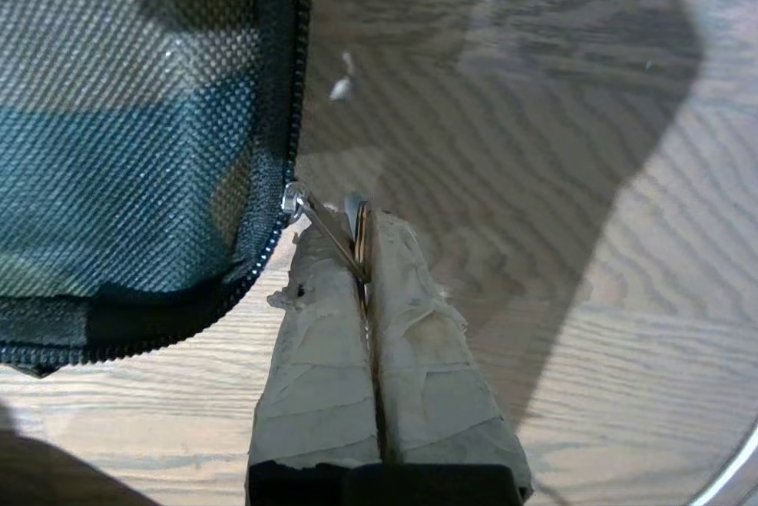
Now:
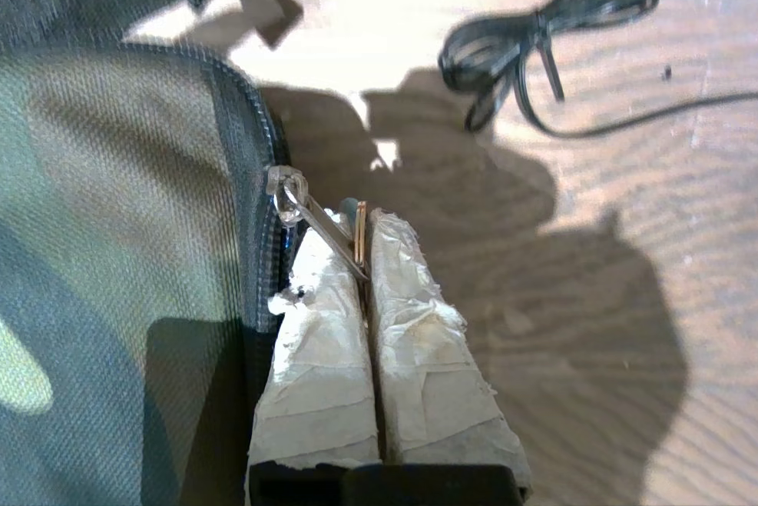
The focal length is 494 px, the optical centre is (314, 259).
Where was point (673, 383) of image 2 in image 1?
[688, 97]
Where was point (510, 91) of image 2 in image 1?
out of view
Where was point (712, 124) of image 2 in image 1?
out of view
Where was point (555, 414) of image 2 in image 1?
[552, 122]
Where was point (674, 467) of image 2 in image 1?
[653, 199]
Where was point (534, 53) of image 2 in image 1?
out of view
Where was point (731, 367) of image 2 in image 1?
[755, 83]
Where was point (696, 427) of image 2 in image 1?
[691, 154]
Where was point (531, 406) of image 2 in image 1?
[528, 109]
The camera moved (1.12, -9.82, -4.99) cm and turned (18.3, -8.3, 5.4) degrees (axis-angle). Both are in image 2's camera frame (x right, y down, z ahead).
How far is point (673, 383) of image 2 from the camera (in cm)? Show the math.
Same point in image 1: (688, 97)
Lens distortion: small
Without the rotation = (688, 97) rotated by (-18.3, 8.3, -5.4) degrees = (773, 211)
Shift in y = 211 - 383 = -172 px
Pixels from centre = 211 - 259 = -48 px
Depth = (focal length * move down - pixels from centre * move ahead) / shift = (494 * (-9.82) - (-48) * (-4.99)) / (-172) = (-4851.08 - 239.52) / (-172) = -5090.6 / (-172) = 29.6 cm
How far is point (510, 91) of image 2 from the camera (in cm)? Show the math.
Same point in image 1: out of view, so can't triangulate
Depth by eye ≈ 25.3 cm
